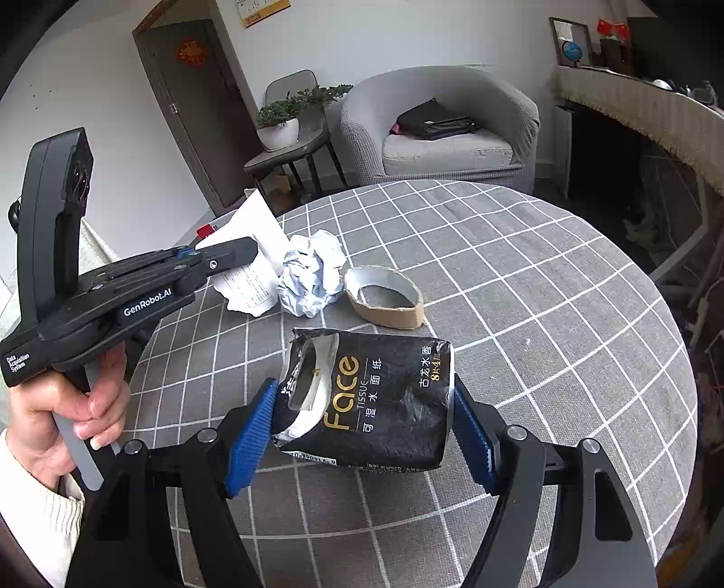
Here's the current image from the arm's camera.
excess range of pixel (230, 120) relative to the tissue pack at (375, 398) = 188.3 cm.
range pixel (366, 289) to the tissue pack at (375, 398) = 11.8 cm.
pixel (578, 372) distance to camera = 11.7 cm.
